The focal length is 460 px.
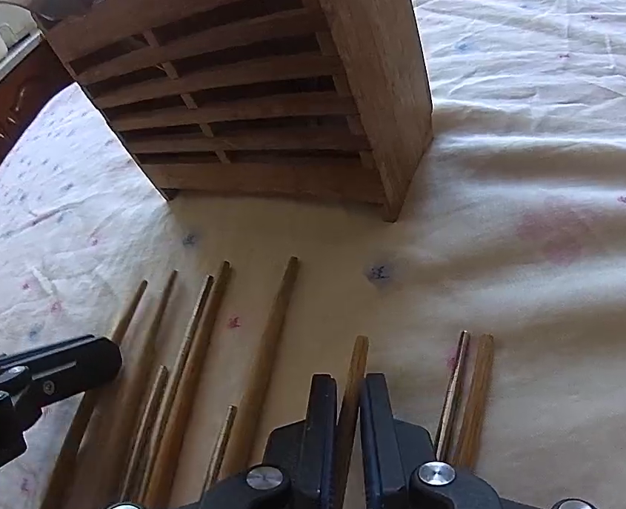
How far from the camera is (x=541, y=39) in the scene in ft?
0.735

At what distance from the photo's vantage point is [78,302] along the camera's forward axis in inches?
8.51

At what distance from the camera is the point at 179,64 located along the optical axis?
0.509 ft

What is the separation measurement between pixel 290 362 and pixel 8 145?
4.347 feet

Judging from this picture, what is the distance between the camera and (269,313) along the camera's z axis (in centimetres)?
16.7

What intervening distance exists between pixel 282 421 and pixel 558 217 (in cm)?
11.8

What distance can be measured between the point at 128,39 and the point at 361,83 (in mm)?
93

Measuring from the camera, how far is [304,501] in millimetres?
72

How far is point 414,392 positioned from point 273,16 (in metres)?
0.119

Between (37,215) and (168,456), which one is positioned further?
(37,215)

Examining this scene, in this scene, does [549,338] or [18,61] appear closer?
[549,338]

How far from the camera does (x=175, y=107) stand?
178mm

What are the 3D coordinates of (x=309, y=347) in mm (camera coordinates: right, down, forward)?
(-1, 31, 151)

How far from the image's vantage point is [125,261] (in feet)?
0.729

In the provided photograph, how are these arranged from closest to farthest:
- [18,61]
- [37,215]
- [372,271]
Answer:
1. [372,271]
2. [37,215]
3. [18,61]

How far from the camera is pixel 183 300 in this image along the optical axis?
0.187 meters

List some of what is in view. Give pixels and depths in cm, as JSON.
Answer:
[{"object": "chopsticks", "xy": [274, 333], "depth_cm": 15.8}]

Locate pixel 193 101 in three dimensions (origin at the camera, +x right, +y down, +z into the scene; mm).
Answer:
(-47, -60, 169)
